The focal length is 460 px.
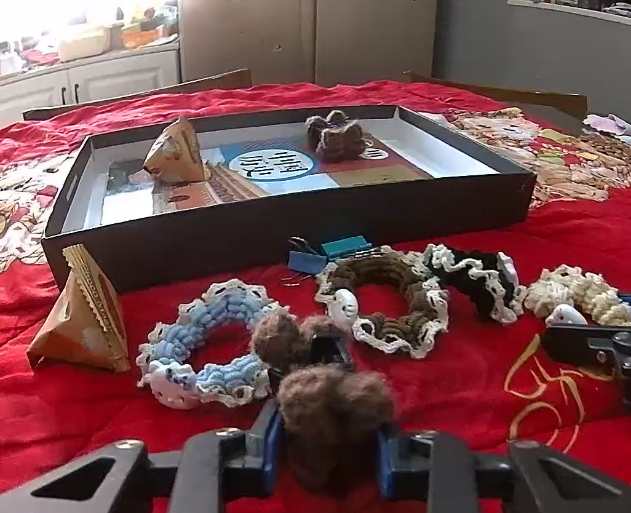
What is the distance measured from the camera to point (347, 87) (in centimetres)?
72.9

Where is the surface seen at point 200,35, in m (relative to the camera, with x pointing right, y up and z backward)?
(-0.375, 0.733, -1.352)

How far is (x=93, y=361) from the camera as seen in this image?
0.180 m

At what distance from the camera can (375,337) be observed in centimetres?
19.2

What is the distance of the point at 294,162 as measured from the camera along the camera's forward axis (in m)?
0.399

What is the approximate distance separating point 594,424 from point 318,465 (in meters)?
0.123

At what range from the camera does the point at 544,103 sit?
0.962m

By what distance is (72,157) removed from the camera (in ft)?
1.540

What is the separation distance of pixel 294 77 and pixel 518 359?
1.488 metres

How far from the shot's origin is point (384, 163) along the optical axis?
0.401m

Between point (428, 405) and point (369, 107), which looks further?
point (369, 107)

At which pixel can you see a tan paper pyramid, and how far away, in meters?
(85, 318), 0.178 meters

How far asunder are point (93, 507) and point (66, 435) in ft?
0.367

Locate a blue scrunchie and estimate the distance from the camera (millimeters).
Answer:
(208,342), 201 millimeters

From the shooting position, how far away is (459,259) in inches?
8.83

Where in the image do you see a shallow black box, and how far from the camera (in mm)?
(269, 225), 251 mm

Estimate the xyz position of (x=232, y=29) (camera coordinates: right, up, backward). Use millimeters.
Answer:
(-274, 756, -1373)

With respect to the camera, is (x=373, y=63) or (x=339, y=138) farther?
(x=373, y=63)

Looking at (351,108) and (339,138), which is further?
(351,108)

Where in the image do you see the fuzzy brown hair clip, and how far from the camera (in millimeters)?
(331, 404), 117 millimeters

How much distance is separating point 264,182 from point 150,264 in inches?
5.70
